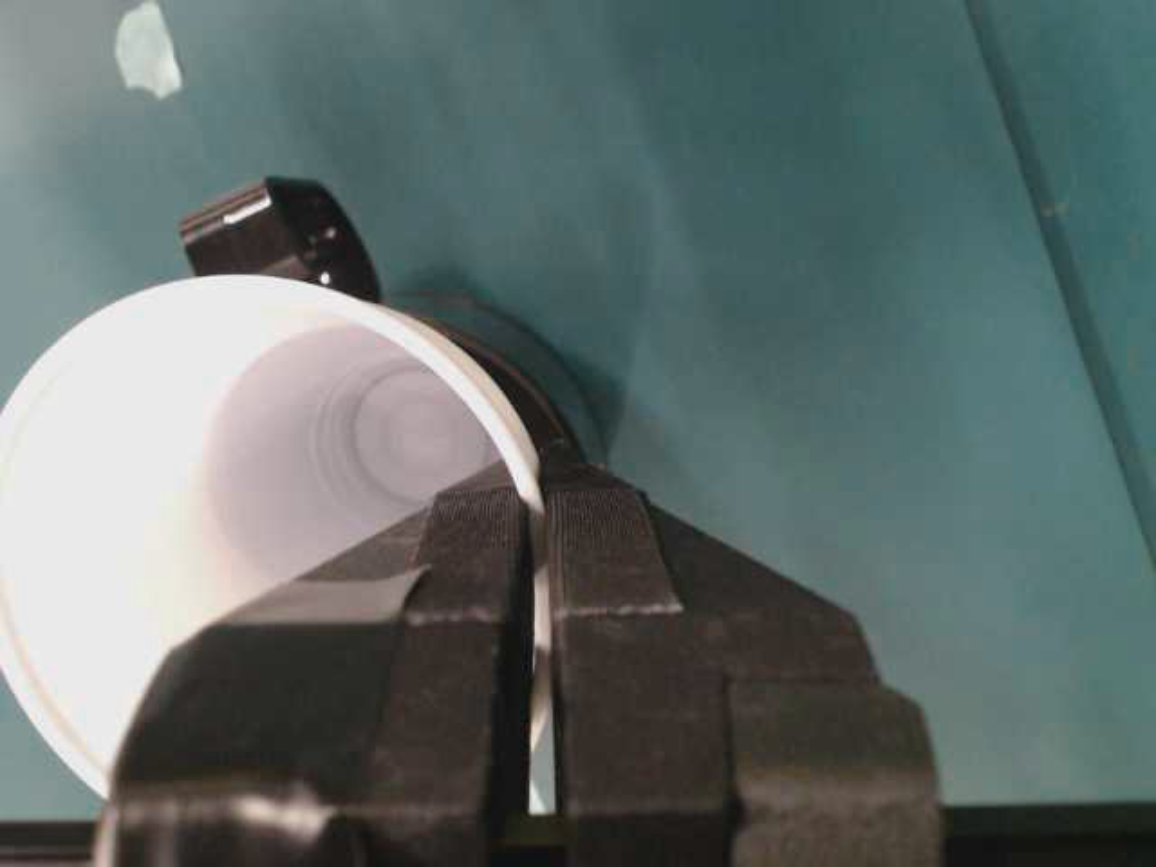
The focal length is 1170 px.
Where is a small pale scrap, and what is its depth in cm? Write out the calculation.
Pixel: (147, 58)
Opposite edges: (117, 62), (172, 43)
Size in the image = sqrt((172 - 117)^2 + (62 - 43)^2) = 58 px
Physical size: about 1.3 cm
Depth = focal length * physical size / size in the image = 1170 * 1.3 / 58 = 26.2 cm
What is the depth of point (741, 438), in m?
0.260
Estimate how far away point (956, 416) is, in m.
0.256
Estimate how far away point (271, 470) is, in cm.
18.3
